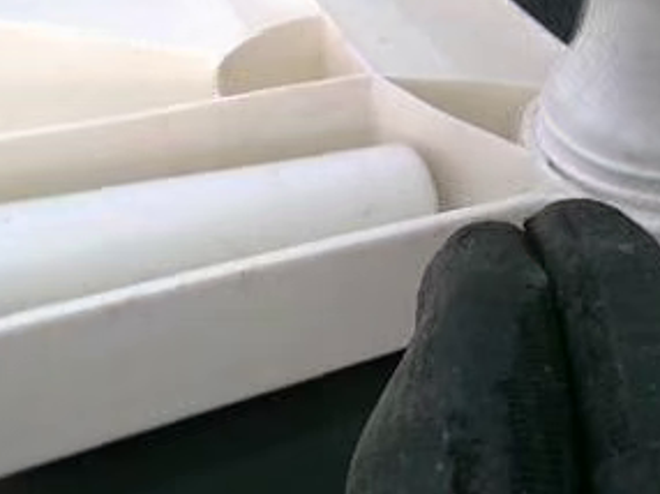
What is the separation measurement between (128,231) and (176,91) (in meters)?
0.048

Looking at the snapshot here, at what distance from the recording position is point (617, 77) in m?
0.178

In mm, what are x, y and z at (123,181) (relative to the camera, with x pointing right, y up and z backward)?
(-44, 14, -213)

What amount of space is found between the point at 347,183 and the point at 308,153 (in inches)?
0.69

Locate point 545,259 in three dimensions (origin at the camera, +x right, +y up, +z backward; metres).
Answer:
(0.019, -0.001, -0.083)

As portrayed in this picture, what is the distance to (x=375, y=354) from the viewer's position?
0.200 m

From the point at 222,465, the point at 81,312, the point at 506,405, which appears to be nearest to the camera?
the point at 506,405

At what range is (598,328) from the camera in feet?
0.231

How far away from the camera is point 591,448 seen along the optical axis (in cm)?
6.4

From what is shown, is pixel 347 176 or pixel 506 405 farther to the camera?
pixel 347 176

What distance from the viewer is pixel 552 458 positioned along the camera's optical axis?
0.208ft

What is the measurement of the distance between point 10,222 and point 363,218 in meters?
0.069

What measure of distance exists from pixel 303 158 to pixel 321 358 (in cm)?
5.2

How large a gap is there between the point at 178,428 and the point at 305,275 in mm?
47

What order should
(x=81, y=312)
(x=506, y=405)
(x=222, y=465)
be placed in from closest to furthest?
(x=506, y=405) → (x=81, y=312) → (x=222, y=465)

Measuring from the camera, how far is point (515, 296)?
0.078m

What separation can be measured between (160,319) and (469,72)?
5.47 inches

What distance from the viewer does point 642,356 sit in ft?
0.218

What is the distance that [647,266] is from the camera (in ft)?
0.251

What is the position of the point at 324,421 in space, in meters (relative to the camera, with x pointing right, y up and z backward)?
(0.000, -0.036, -0.203)

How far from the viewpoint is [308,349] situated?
19.0cm

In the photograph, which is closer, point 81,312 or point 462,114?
point 81,312

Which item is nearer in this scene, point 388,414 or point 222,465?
point 388,414
